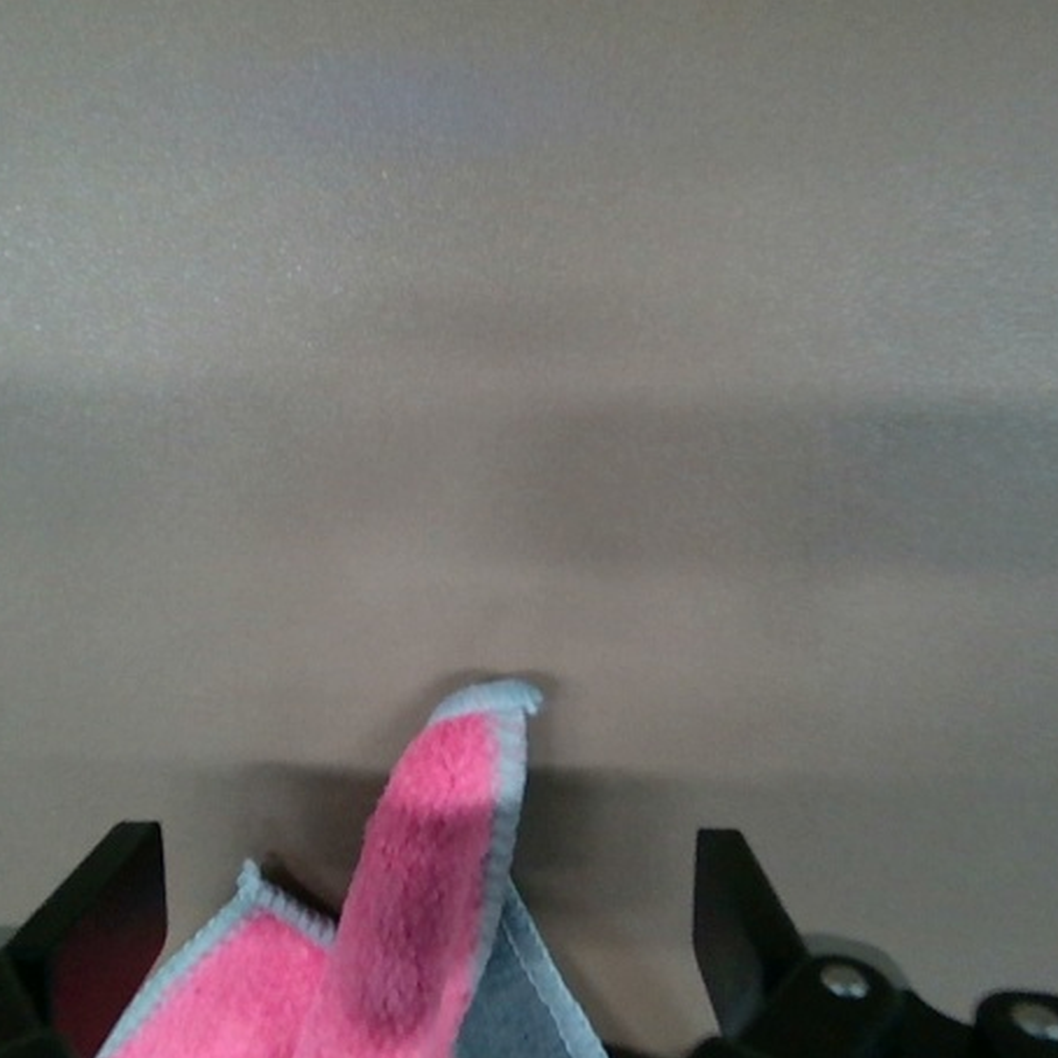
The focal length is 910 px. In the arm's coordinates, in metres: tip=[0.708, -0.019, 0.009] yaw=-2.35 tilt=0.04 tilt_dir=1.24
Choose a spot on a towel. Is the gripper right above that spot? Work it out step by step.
Towel: at (418, 893)
Spot straight below the gripper: (438, 849)
Gap right in the picture ≈ -0.002 m
Gap up in the picture ≈ -0.002 m
Picture right, in the arm's axes = (cos(yaw), sin(yaw)) = (cos(-2.35), sin(-2.35)) = (-0.703, -0.711)
Picture up, in the arm's axes = (-sin(yaw), cos(yaw)) = (0.711, -0.703)
Move = gap right · picture right + gap up · picture up = -0.002 · (-0.703, -0.711) + (-0.002) · (0.711, -0.703) = (0.000, 0.003) m
Goal = tip + move = (0.708, -0.019) + (0.000, 0.003) = (0.708, -0.016) m
Distance to move = √(0.000² + 0.003²) = 0.003 m
Lined up (within 0.02 m)? 0.003 < 0.02, so yes
